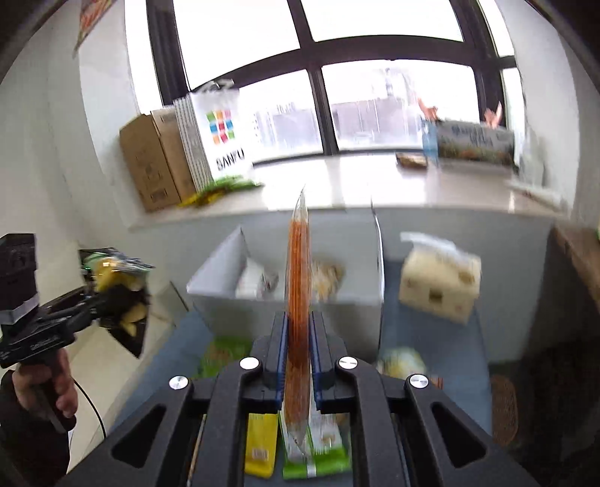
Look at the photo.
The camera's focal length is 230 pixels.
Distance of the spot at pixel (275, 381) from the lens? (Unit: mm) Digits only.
72
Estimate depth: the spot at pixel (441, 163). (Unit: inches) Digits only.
22.0
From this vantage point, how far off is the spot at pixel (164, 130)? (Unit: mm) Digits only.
631
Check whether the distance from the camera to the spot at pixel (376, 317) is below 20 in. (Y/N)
Y
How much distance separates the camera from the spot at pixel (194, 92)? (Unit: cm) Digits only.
87.3
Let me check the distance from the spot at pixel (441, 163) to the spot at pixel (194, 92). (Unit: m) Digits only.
1.169
